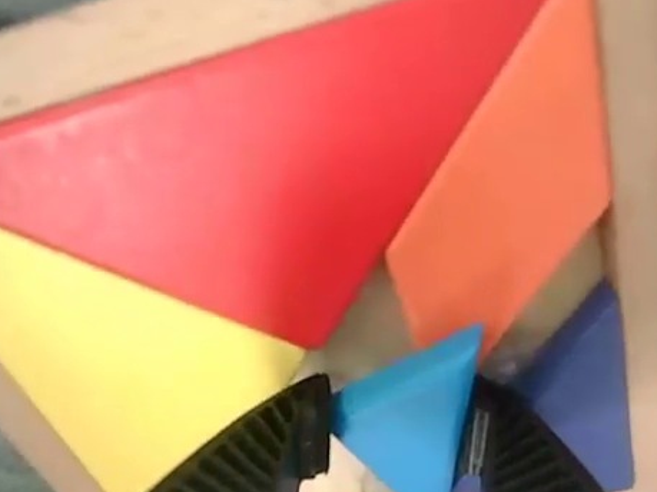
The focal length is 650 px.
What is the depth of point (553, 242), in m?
0.105
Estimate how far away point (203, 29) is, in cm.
8.6
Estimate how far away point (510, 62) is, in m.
0.089
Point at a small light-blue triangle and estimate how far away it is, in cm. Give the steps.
Location: (400, 416)
Edge pixels: (336, 402), (462, 428)
Span in pixels = sqrt((462 - 336)**2 + (428 - 402)**2) = 129 px
Real span ~ 2.3 cm
Depth = focal length * real span / span in pixels = 650 * 2.3 / 129 = 11.6 cm
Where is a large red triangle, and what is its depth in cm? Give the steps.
Location: (244, 180)
Edge pixels: (235, 52), (325, 337)
Span in pixels = sqrt((325 - 235)**2 + (337 - 52)**2) = 299 px
Real span ~ 4.9 cm
Depth = focal length * real span / span in pixels = 650 * 4.9 / 299 = 10.7 cm
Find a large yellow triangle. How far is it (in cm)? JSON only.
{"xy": [132, 372], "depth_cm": 11.9}
